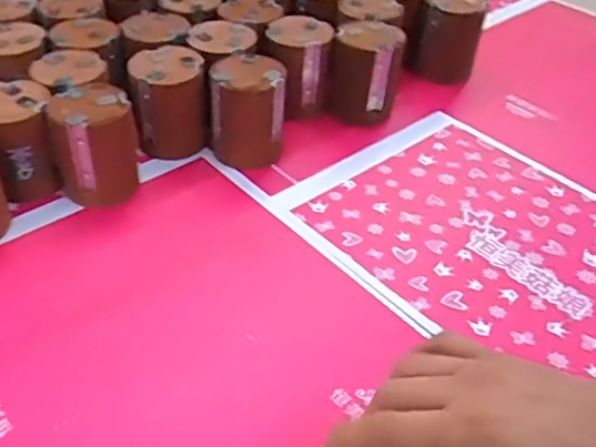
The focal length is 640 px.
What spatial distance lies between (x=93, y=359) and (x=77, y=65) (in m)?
0.313

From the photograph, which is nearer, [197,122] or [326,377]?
[326,377]

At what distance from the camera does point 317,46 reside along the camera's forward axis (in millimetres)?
712

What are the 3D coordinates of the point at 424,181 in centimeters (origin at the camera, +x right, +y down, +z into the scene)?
(13.4, -4.5, 69.9)

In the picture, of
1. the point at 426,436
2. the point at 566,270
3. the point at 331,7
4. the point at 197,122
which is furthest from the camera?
the point at 331,7

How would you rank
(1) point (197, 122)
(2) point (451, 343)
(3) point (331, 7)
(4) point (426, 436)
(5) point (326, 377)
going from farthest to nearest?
(3) point (331, 7) > (1) point (197, 122) > (5) point (326, 377) > (2) point (451, 343) > (4) point (426, 436)

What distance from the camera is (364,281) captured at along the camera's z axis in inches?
23.08

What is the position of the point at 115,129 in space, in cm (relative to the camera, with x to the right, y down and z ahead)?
(-17.0, -8.8, 58.7)

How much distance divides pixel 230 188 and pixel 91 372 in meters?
0.250

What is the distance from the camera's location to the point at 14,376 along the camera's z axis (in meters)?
0.486

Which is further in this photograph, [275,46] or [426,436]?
[275,46]

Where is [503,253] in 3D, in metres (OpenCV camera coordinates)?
(0.192, 0.028, 0.625)

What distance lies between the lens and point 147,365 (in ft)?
1.676

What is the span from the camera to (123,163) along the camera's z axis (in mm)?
625

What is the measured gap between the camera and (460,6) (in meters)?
0.809

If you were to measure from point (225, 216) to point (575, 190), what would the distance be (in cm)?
36.3

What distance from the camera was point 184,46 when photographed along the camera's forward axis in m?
0.693

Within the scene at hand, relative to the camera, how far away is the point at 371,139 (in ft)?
2.570

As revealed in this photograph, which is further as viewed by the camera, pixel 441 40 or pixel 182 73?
pixel 441 40

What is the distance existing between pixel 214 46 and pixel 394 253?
0.297 metres

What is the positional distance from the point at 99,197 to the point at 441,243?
1.113 feet

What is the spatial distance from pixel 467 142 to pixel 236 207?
11.18 inches

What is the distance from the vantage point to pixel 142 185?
667mm
